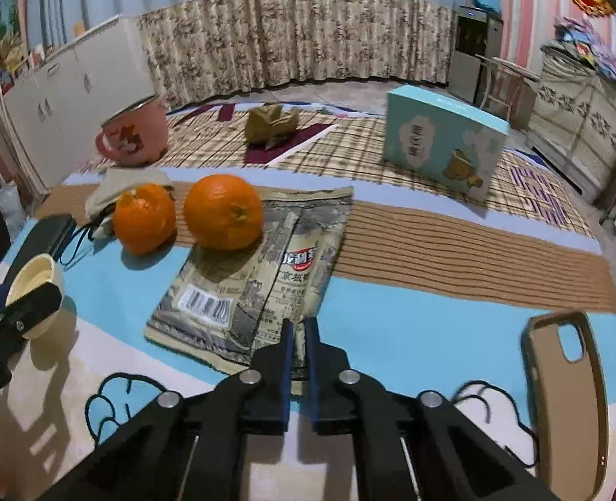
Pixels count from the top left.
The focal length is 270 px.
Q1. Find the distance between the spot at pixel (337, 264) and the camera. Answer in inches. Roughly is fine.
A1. 6

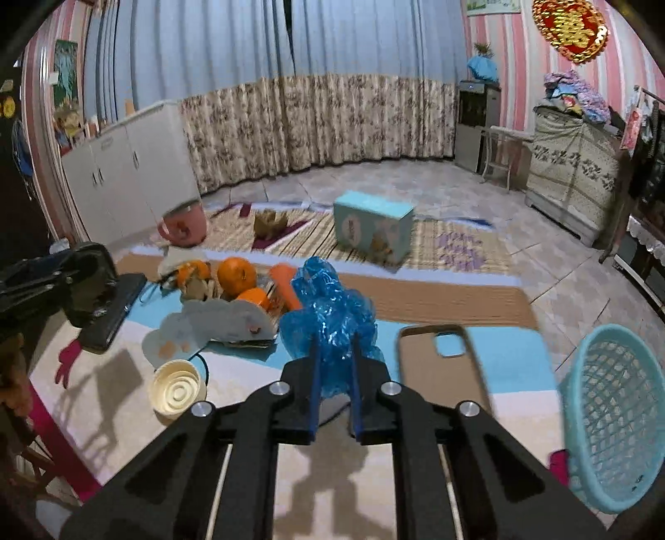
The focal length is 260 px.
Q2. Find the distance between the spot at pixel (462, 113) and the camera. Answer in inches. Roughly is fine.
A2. 84

